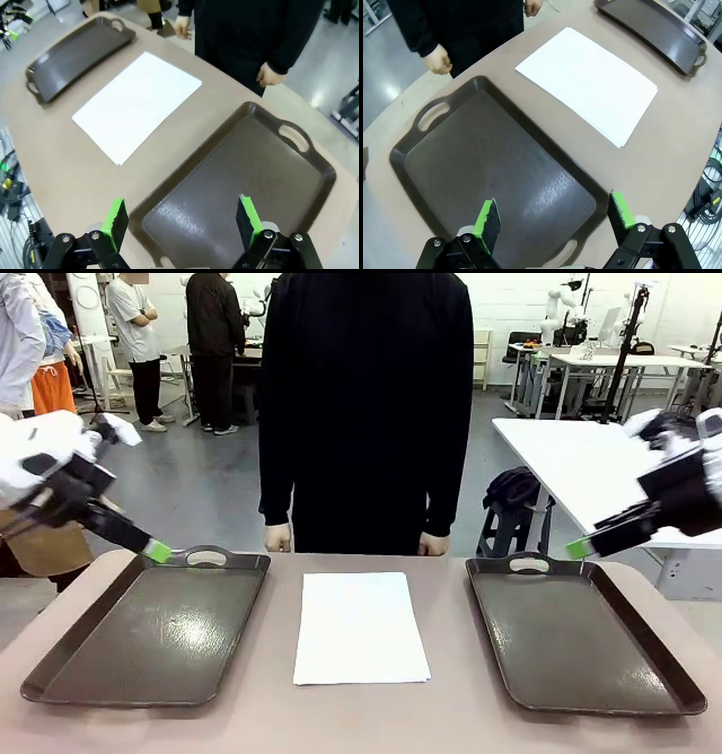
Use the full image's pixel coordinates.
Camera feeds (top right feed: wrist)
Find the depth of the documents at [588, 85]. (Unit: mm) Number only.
449
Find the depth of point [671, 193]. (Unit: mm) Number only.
386
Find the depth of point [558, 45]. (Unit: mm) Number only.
482
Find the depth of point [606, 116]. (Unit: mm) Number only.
427
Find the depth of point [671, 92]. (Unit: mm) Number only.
466
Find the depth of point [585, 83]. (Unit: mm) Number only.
450
